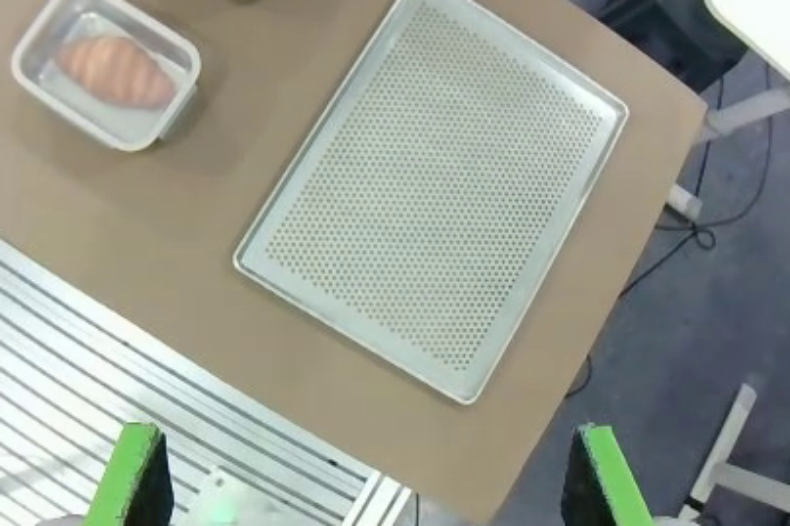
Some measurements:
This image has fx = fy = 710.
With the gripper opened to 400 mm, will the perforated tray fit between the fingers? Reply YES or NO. YES
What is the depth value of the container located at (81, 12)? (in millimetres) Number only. 731
